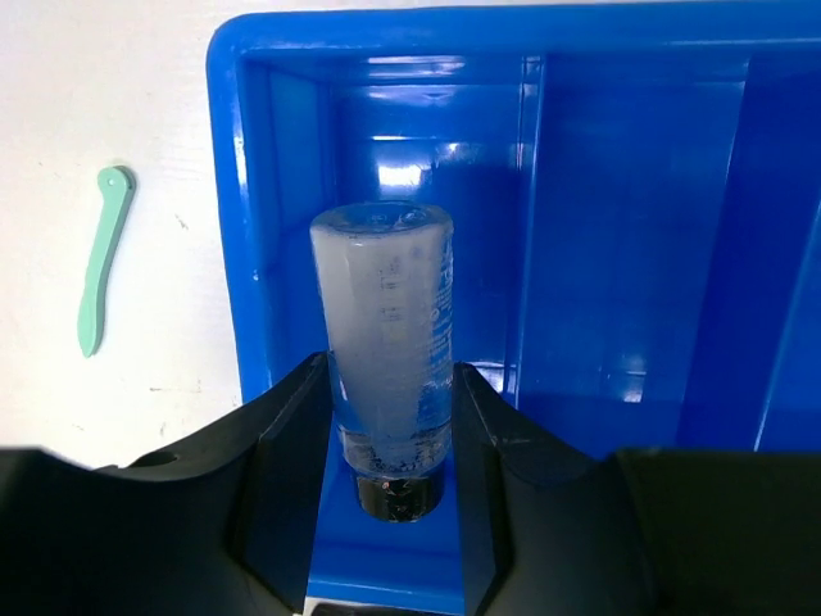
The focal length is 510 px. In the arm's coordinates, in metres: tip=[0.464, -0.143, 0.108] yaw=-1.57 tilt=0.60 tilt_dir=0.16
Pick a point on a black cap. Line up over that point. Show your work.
Black cap: at (408, 499)
Spot straight below the gripper: (390, 369)
Gap right in the picture ≈ 0.007 m
Gap up in the picture ≈ -0.036 m
Picture right, in the arm's axes = (cos(yaw), sin(yaw)) = (cos(-1.57), sin(-1.57)) = (0.001, -1.000)
Picture up, in the arm's axes = (-sin(yaw), cos(yaw)) = (1.000, 0.001)
Move = gap right × picture right + gap up × picture up = 0.007 × (0.001, -1.000) + (-0.036) × (1.000, 0.001) = (-0.036, -0.007) m
Target = tip + move = (0.464, -0.143) + (-0.036, -0.007) = (0.428, -0.150) m
Distance to move = √((-0.036)² + (-0.007)²) = 0.037 m
Lined up before moving (within 0.02 m)? 0.037 ≥ 0.02, so no
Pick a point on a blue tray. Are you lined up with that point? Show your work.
Blue tray: at (617, 154)
Spot straight below the gripper: (390, 369)
Gap right in the picture ≈ 0.080 m
Gap up in the picture ≈ 0.063 m
Picture right, in the arm's axes = (cos(yaw), sin(yaw)) = (cos(-1.57), sin(-1.57)) = (0.001, -1.000)
Picture up, in the arm's axes = (-sin(yaw), cos(yaw)) = (1.000, 0.001)
Move = gap right × picture right + gap up × picture up = 0.080 × (0.001, -1.000) + 0.063 × (1.000, 0.001) = (0.063, -0.080) m
Target = tip + move = (0.464, -0.143) + (0.063, -0.080) = (0.527, -0.223) m
Distance to move = √(0.063² + (-0.080)²) = 0.102 m
Lined up (within 0.02 m)? 0.102 ≥ 0.02, so no
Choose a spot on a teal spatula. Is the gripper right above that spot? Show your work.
Teal spatula: at (116, 180)
Spot straight below the gripper: (390, 369)
Gap right in the picture ≈ -0.143 m
Gap up in the picture ≈ 0.051 m
Picture right, in the arm's axes = (cos(yaw), sin(yaw)) = (cos(-1.57), sin(-1.57)) = (0.001, -1.000)
Picture up, in the arm's axes = (-sin(yaw), cos(yaw)) = (1.000, 0.001)
Move = gap right × picture right + gap up × picture up = -0.143 × (0.001, -1.000) + 0.051 × (1.000, 0.001) = (0.051, 0.143) m
Target = tip + move = (0.464, -0.143) + (0.051, 0.143) = (0.515, 0.000) m
Distance to move = √(0.051² + 0.143²) = 0.152 m
Lined up (within 0.02 m)? 0.152 ≥ 0.02, so no
